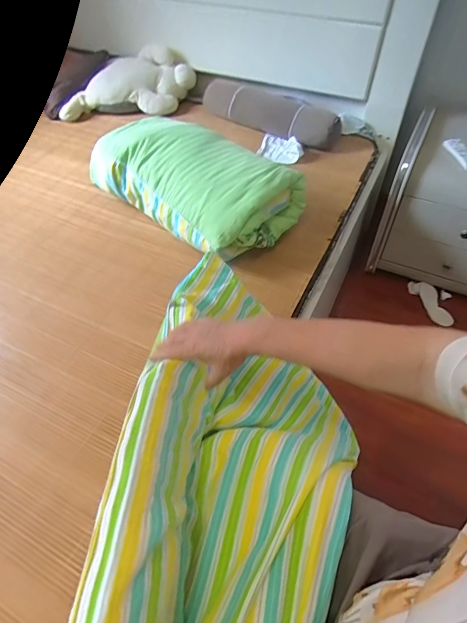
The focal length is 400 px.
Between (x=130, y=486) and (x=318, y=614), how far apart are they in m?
0.250

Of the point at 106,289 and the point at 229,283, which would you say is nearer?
the point at 229,283

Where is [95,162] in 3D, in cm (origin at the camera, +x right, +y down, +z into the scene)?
(-36.2, -39.2, 104.0)

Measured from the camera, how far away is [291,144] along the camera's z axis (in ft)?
4.055

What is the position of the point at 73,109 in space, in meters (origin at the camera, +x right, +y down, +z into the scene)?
(-0.580, -0.734, 1.437)

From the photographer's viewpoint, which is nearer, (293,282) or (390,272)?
(293,282)

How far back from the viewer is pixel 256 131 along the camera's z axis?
1.354 m

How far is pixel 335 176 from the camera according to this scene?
3.730ft

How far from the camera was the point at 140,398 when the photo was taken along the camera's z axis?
1.599 feet

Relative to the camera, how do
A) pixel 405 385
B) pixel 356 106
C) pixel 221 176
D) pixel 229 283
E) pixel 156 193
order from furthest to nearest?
pixel 356 106 > pixel 156 193 > pixel 221 176 > pixel 229 283 > pixel 405 385

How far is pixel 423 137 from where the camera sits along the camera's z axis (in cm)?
110.5

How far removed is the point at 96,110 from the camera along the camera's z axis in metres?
1.454

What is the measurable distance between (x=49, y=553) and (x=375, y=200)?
4.528 ft

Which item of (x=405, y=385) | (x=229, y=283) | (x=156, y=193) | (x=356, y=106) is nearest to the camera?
(x=405, y=385)

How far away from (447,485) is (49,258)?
3.704 feet

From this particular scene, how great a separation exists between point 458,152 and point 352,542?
3.644 ft

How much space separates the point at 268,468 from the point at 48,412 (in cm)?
42.4

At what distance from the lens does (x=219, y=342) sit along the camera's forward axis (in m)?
0.515

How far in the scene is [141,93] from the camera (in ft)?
4.582

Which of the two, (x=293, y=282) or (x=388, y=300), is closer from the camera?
(x=293, y=282)

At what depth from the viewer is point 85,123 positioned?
143.5 cm

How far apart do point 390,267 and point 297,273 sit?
25.27 inches

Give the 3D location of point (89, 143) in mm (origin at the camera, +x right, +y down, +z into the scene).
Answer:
(-476, -556, 1310)
